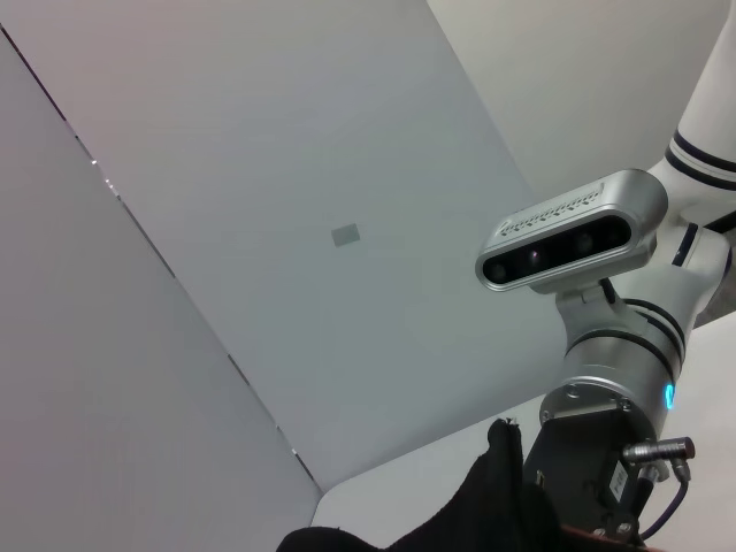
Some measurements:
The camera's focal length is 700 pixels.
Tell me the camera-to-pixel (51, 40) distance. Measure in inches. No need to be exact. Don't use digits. Thirty inches
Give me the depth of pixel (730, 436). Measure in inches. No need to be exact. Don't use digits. Twenty-two inches
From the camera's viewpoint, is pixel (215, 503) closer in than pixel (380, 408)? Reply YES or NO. YES
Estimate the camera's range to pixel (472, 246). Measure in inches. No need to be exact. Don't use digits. Thirty-one inches
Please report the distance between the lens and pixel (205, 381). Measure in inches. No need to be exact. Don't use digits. Thirty-one inches
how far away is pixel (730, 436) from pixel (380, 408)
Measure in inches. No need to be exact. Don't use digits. Sixteen inches
